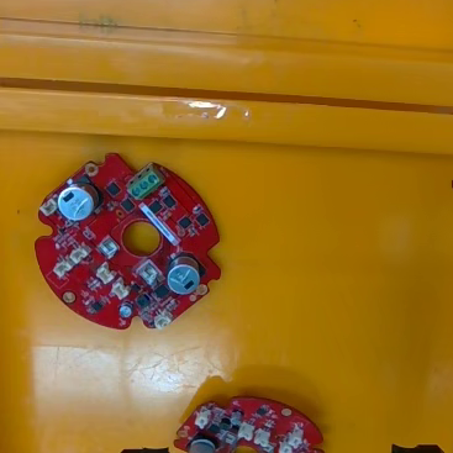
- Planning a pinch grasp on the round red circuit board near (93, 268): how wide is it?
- 9.1 centimetres.
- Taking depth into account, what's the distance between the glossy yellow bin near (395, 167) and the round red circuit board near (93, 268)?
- 16.5 centimetres.
